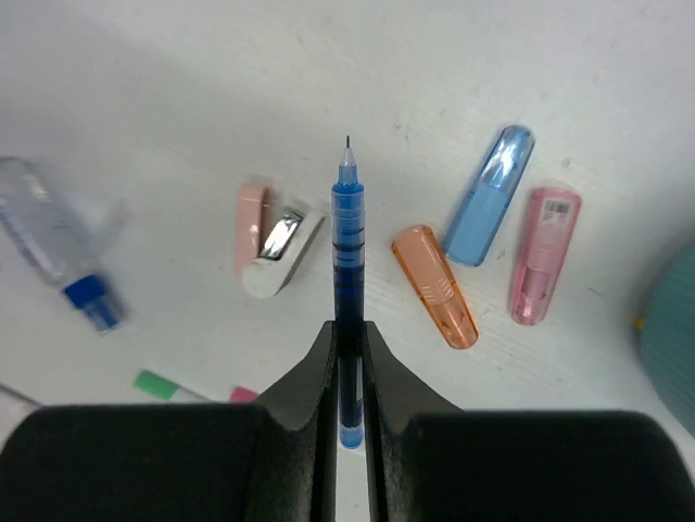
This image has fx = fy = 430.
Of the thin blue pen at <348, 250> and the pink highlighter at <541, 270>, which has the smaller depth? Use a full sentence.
In the comparison between the thin blue pen at <348, 250> and the pink highlighter at <541, 270>, the closer to the camera is the thin blue pen.

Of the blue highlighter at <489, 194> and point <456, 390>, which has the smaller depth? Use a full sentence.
In the comparison between the blue highlighter at <489, 194> and point <456, 390>, the closer to the camera is the blue highlighter at <489, 194>.

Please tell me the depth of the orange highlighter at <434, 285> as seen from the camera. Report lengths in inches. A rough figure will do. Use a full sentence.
Looking through the camera, the orange highlighter at <434, 285> is about 10 in away.

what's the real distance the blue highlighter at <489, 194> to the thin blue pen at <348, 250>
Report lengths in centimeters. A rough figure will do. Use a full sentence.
Going straight from the blue highlighter at <489, 194> to the thin blue pen at <348, 250> covers 15 cm.

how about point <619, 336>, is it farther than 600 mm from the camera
No

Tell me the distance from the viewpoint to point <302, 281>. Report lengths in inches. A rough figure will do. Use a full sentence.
In camera coordinates, point <302, 281> has a depth of 11 in.

